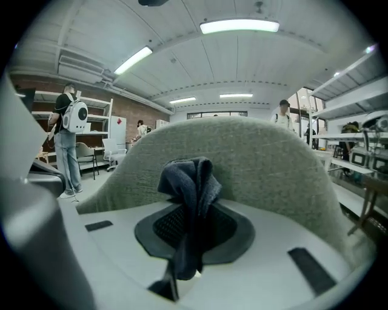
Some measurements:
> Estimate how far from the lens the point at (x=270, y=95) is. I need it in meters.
2.817 m.
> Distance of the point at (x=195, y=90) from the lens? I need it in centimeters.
308.8 cm.
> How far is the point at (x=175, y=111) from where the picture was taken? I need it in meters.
5.242 m.
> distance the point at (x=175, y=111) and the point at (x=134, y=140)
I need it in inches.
119.4 in.
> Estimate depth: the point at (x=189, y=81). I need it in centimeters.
276.9 cm.
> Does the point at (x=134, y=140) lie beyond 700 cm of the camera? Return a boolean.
False
